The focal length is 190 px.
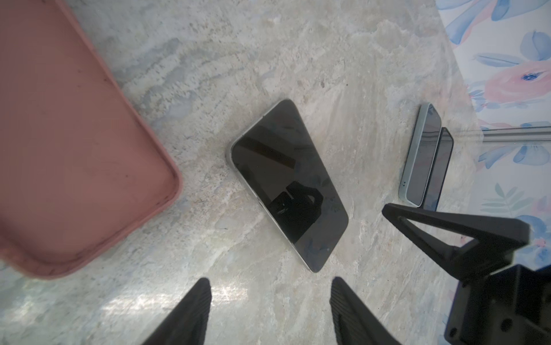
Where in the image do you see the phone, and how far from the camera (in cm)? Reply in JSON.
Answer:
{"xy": [289, 184], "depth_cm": 16.2}

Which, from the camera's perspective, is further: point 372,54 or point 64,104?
point 372,54

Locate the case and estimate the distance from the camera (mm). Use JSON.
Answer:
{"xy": [75, 150], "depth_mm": 93}

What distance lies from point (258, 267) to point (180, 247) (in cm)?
6.8

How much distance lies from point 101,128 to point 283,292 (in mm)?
182

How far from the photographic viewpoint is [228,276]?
148 mm

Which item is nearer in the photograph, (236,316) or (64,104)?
(64,104)

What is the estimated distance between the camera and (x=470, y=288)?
145 mm

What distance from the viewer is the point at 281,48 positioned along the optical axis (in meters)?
0.15

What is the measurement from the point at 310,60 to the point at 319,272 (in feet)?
0.65

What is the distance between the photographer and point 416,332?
43.4 cm

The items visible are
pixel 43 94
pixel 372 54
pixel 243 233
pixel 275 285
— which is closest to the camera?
pixel 43 94

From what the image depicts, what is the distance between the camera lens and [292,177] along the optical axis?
0.16m

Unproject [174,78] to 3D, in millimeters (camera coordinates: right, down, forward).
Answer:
(-56, -54, 113)

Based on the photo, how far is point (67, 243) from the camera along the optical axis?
9.5cm

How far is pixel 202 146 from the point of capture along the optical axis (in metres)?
0.13

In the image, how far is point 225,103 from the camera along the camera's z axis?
5.20 inches

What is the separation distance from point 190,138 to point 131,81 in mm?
39

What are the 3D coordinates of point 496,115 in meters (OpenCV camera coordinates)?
(0.630, -0.160, 0.537)
